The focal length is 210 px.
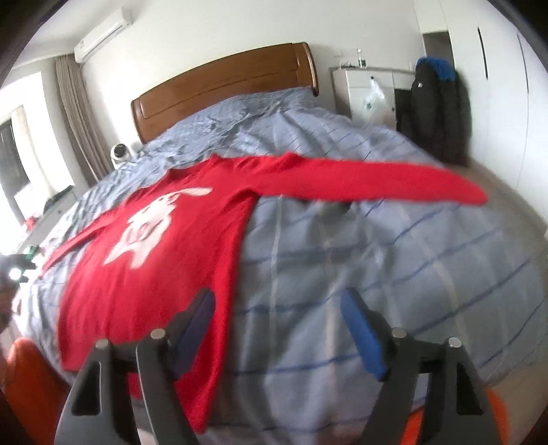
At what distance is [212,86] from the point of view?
4.672 feet

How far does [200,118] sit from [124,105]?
125.6 cm

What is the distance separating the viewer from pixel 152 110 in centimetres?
151.4

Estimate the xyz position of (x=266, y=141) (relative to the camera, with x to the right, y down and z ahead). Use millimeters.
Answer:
(-28, -250, 525)

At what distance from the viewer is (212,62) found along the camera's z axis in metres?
1.31

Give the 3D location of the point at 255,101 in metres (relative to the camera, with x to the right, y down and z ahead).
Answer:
(-0.159, -0.953, 1.283)

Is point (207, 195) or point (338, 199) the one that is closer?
point (338, 199)

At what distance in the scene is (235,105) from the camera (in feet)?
4.13

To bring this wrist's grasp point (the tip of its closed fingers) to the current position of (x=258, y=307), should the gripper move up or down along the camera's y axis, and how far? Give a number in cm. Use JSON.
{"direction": "down", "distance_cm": 2.4}

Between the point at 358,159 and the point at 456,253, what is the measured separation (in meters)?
0.25

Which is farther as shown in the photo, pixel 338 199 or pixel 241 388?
pixel 338 199

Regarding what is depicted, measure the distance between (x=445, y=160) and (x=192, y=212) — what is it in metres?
1.92

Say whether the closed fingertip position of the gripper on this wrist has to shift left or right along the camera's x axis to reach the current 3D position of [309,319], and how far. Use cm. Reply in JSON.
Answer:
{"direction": "right", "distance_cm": 2.4}

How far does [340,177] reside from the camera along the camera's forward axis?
0.28 metres

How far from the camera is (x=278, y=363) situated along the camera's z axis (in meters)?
0.14

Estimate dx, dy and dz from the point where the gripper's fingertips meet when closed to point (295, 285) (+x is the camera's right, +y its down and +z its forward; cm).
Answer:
(1.4, 0.6, 4.5)

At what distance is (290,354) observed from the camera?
0.449 feet

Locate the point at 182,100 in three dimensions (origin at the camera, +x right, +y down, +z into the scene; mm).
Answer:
(-857, -1216, 1474)

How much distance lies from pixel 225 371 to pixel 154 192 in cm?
42.9

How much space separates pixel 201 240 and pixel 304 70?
72.50 inches

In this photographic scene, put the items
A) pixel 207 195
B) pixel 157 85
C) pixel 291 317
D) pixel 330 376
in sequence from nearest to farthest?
pixel 330 376
pixel 291 317
pixel 207 195
pixel 157 85

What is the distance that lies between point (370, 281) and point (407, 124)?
1826 mm

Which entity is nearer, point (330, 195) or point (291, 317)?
point (291, 317)

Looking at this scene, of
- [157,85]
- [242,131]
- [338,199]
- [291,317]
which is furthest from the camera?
[157,85]

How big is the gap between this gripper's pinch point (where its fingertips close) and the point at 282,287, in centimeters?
4.7

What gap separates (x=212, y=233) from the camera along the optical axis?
24.0 centimetres

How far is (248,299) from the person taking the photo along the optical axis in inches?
6.83
